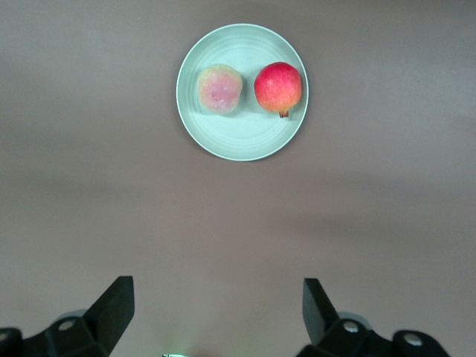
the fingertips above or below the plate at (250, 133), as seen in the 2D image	below
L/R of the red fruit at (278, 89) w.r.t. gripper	right
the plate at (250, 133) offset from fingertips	3.3 centimetres right, then 10.1 centimetres up, then 37.4 centimetres forward
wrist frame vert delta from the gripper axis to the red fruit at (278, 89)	16.4 centimetres up
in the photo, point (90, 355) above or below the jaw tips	below
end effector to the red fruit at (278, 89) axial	29.2 centimetres
